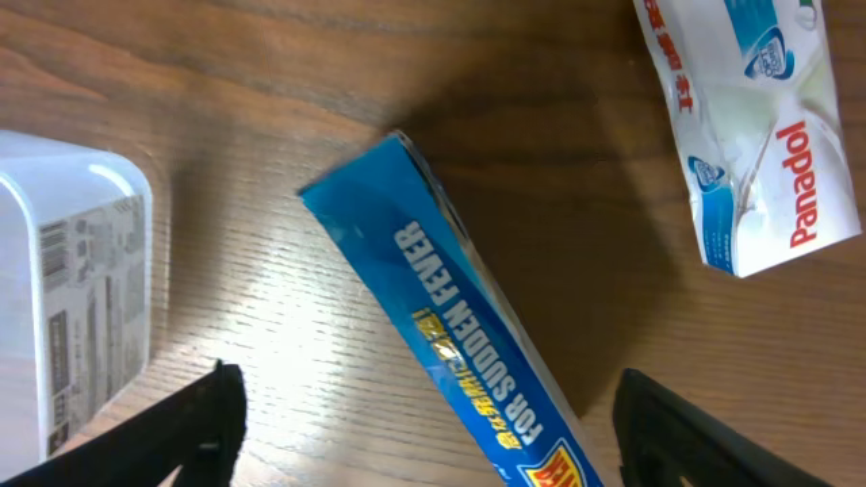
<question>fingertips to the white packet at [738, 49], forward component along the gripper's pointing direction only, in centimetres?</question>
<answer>Around 8.8 cm to go.</answer>
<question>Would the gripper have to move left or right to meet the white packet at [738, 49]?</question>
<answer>Right, no doubt.</answer>
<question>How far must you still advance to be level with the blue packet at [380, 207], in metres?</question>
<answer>Roughly 0.012 m.</answer>
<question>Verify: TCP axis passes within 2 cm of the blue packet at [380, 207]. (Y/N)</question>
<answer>N</answer>
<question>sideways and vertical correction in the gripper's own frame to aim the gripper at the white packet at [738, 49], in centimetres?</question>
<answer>It's 10.3 cm to the right and 6.9 cm up in the gripper's frame.</answer>
